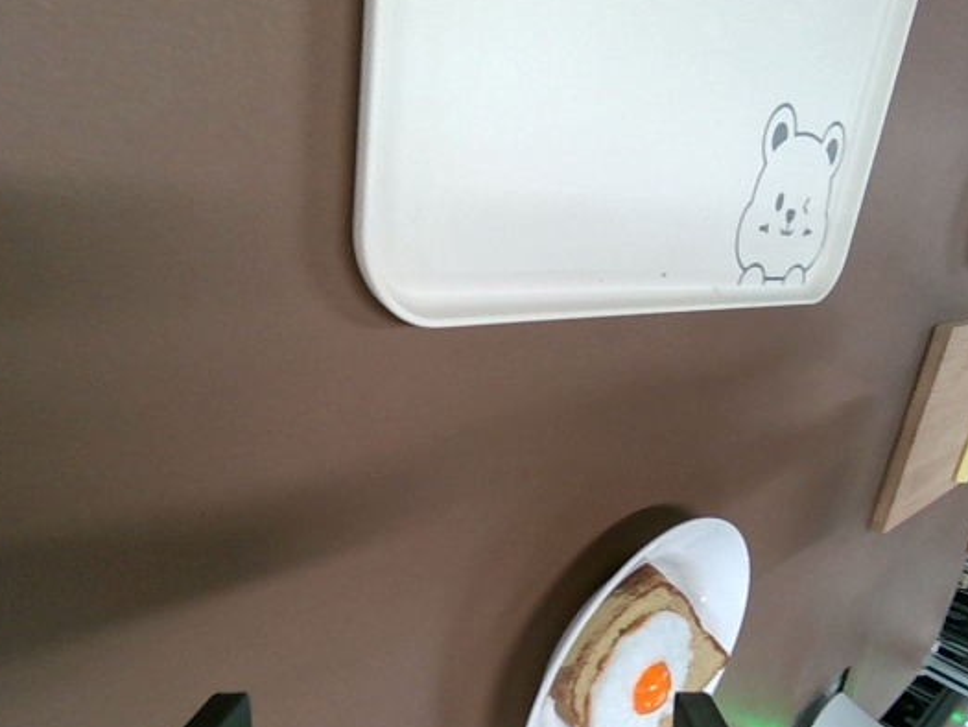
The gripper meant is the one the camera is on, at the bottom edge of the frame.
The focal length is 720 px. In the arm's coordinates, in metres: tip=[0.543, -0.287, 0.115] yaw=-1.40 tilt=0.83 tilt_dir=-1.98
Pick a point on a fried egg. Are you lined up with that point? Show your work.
Fried egg: at (644, 670)
Going straight down, the gripper lands at: (240, 503)
Error right in the picture ≈ 0.200 m
Error up in the picture ≈ -0.202 m
Picture right, in the arm's axes = (cos(yaw), sin(yaw)) = (cos(-1.40), sin(-1.40)) = (0.170, -0.985)
Picture up, in the arm's axes = (-sin(yaw), cos(yaw)) = (0.985, 0.170)
Move = error right × picture right + error up × picture up = 0.200 × (0.170, -0.985) + (-0.202) × (0.985, 0.170) = (-0.165, -0.231) m
Goal = tip + move = (0.543, -0.287) + (-0.165, -0.231) = (0.378, -0.518) m
Length of the move = √((-0.165)² + (-0.231)²) = 0.284 m
Lined up (within 0.02 m)? 0.284 ≥ 0.02, so no
